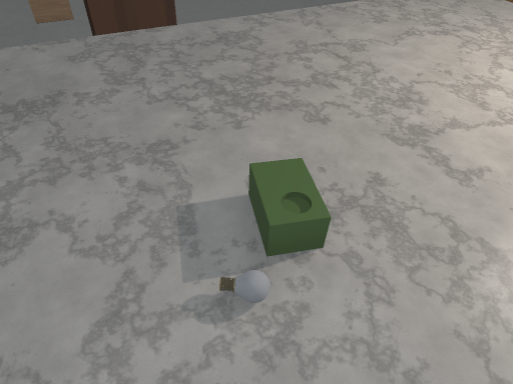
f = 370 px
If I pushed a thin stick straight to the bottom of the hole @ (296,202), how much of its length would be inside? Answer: 0.7 centimeters.
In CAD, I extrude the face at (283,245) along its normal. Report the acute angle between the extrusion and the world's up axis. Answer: 90 degrees.
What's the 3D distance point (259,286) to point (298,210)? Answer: 9.2 centimeters.
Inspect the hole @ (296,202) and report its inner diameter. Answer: 3.2 centimeters.
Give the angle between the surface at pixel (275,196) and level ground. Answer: 0 degrees.
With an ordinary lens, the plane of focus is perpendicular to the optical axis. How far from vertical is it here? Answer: 44 degrees.
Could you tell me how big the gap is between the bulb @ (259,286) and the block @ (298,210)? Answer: 3.2 centimeters.
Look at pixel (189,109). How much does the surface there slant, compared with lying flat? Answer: 0 degrees.
